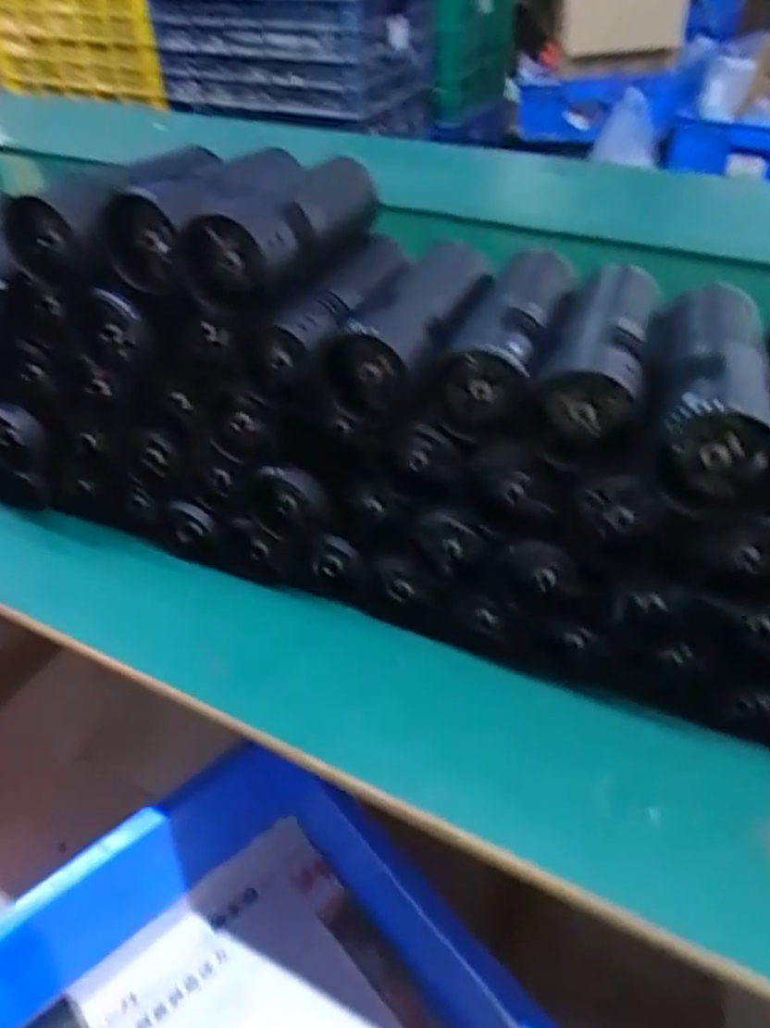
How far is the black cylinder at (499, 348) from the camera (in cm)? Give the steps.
Edge pixels: (548, 251), (462, 424)
True size ≈ 11.6 cm
Size in pixels = √((548 - 462)² + (424 - 251)²) = 193 px
Focal length ≈ 700 px
Distance from the camera = focal length × true size / size in pixels = 700 × 11.6 / 193 = 42.1 cm
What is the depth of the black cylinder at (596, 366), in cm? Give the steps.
Edge pixels: (647, 274), (561, 438)
True size ≈ 10.4 cm
Size in pixels = √((647 - 561)² + (438 - 274)²) = 185 px
Distance from the camera = focal length × true size / size in pixels = 700 × 10.4 / 185 = 39.4 cm
